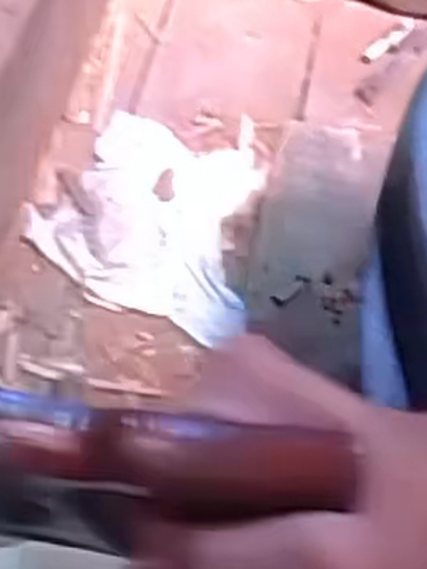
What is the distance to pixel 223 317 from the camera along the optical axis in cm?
57.1

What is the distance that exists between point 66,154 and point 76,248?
7.3cm

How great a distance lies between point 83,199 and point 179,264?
74mm

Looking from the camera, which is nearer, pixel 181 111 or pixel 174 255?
pixel 174 255

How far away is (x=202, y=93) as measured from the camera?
666 millimetres

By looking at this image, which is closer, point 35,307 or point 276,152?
point 35,307

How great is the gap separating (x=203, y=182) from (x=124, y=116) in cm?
7.1

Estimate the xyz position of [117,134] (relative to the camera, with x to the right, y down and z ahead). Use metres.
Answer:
(-0.061, -0.096, 0.624)

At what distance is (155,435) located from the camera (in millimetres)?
280

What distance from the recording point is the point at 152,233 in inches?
23.38

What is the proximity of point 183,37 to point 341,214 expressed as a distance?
0.181 m

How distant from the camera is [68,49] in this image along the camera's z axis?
603 millimetres

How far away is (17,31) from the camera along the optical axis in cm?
51.4

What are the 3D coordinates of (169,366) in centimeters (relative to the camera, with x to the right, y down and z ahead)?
(-2.5, 4.5, 55.9)

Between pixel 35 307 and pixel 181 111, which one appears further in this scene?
pixel 181 111

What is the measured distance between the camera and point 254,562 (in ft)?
0.874

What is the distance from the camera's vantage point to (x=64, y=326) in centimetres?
56.3

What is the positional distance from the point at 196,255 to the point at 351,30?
246 mm

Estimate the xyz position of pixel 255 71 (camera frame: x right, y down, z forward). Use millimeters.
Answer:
(30, -150, 689)

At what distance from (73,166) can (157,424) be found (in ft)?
1.182

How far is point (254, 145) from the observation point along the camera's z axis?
646 millimetres
